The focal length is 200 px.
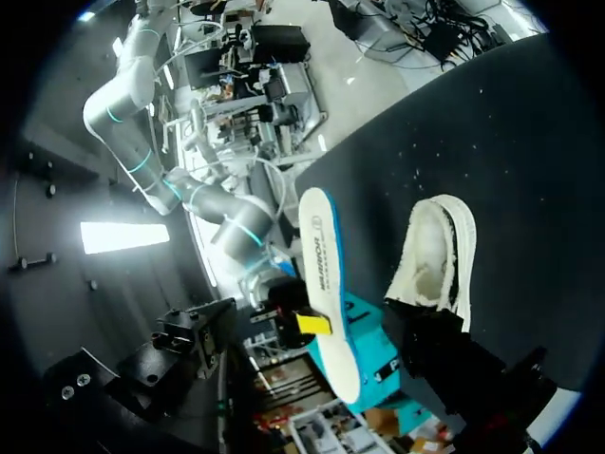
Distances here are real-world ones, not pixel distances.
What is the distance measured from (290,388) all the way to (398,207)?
4104 mm

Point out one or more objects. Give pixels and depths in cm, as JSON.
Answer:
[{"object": "shoe", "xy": [438, 258], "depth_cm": 22.0}, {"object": "insole", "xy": [327, 294], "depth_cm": 17.7}]

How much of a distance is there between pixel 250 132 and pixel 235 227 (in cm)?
395.8

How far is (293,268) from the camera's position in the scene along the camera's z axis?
4.734ft

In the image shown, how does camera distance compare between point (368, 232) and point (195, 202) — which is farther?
point (195, 202)

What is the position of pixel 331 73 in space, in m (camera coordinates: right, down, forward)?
(0.233, -1.288, 1.309)

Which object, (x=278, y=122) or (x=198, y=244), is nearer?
(x=278, y=122)

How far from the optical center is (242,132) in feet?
12.170

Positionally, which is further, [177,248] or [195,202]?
[177,248]

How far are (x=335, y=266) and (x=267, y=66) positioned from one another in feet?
7.958

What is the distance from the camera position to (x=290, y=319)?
26.1 centimetres

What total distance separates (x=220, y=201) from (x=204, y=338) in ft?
1.392

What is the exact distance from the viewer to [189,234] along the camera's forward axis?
4.468 metres

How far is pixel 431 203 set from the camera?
0.179m

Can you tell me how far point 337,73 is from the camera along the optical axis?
1248 mm

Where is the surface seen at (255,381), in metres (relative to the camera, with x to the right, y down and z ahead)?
(-1.025, 3.265, 3.262)

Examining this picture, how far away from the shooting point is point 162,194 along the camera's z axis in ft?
1.691

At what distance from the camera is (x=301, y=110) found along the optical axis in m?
1.870
